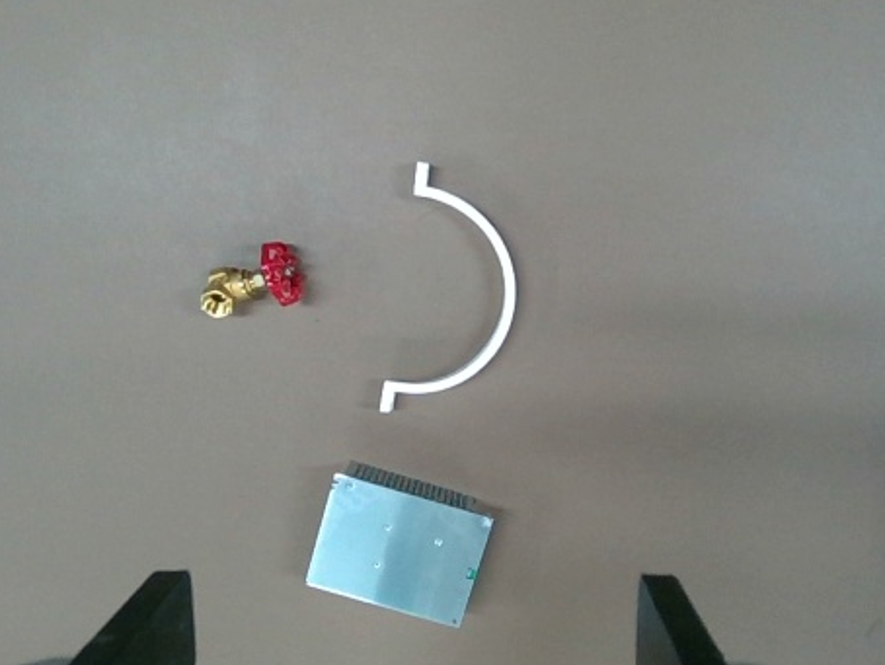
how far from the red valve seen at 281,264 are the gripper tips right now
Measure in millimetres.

441 millimetres

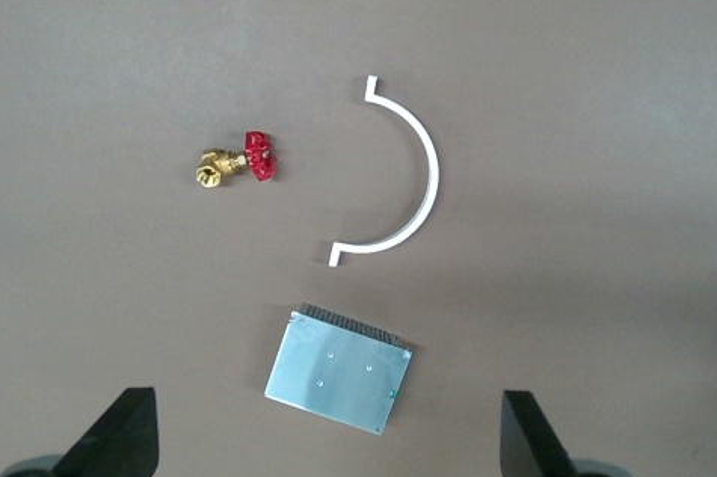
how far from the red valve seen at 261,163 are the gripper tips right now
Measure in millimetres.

430 millimetres

